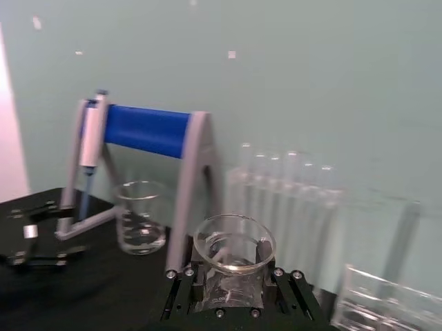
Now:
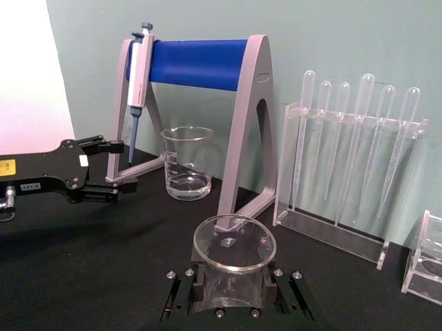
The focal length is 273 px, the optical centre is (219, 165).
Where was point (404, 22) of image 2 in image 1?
[319, 107]
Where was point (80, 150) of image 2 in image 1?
[27, 220]
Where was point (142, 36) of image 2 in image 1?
[97, 101]
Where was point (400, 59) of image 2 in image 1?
[319, 136]
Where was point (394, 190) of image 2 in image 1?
[324, 244]
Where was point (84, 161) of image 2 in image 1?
[31, 232]
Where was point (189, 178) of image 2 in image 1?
[143, 230]
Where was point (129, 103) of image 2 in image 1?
[82, 162]
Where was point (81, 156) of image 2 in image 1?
[27, 227]
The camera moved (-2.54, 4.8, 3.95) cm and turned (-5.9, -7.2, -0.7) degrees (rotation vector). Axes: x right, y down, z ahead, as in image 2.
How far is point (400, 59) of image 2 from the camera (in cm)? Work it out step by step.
In image 1: (319, 136)
Lens distortion: small
Without the rotation = (319, 136) rotated by (5.9, 7.2, 0.7) degrees = (363, 106)
Parallax in y = 106 - 59 = 47 px
Pixels from centre = 106 - 165 = -59 px
Depth = (focal length · move down - pixels from centre · move ahead) / parallax = (273 · 4.8 - (-59) · 3.95) / 47 = (1310.4 - (-233.05)) / 47 = 1543.45 / 47 = 32.8 cm
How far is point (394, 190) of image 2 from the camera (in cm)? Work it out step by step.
In image 1: (324, 244)
Lens distortion: small
Without the rotation = (324, 244) rotated by (5.9, 7.2, 0.7) degrees = (361, 219)
Parallax in x = 361 - 394 = -33 px
Pixels from centre = 361 - 219 = 142 px
Depth = (focal length · move right - pixels from centre · move ahead) / parallax = (273 · (-2.54) - 142 · 3.95) / (-33) = (-693.42 - 560.9) / (-33) = -1254.32 / (-33) = 38.0 cm
